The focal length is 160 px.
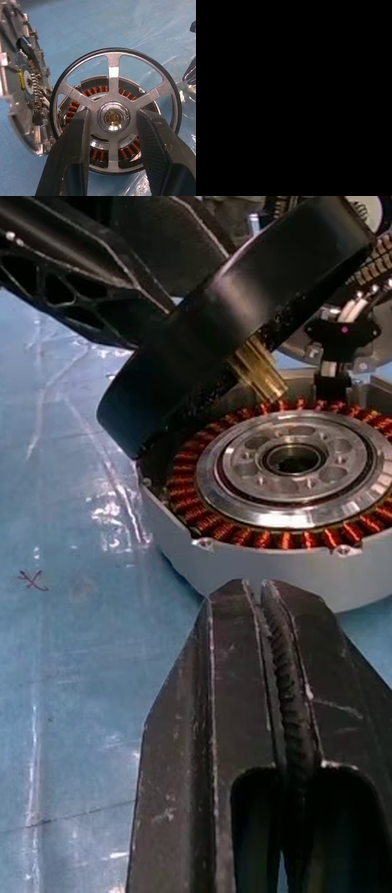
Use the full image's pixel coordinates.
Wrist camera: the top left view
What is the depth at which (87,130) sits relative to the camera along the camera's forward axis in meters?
0.076

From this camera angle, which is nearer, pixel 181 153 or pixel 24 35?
pixel 181 153

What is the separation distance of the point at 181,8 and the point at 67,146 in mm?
424

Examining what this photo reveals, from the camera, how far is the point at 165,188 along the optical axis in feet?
0.202

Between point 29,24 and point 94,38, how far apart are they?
0.176 m

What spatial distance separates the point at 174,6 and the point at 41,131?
422 mm

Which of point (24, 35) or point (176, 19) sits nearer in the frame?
point (24, 35)

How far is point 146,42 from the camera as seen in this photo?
278mm

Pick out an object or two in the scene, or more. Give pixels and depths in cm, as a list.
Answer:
- rotor (115,112): 9.7 cm

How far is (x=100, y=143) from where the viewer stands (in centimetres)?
11.9

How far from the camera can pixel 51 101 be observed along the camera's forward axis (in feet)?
0.326

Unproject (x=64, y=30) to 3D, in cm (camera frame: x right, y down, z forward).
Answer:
(-6.2, -12.8, 30.4)

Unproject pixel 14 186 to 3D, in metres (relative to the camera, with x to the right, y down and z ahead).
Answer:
(-0.073, 0.077, 0.137)

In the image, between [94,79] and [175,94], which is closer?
[175,94]

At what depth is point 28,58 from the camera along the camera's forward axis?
0.105 meters

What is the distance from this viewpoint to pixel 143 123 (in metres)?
0.082

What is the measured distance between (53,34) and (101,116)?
0.250 m

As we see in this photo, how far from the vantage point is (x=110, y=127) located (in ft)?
0.320
